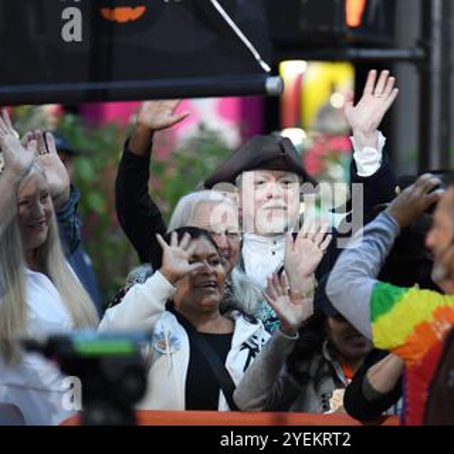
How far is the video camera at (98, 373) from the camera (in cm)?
673.0
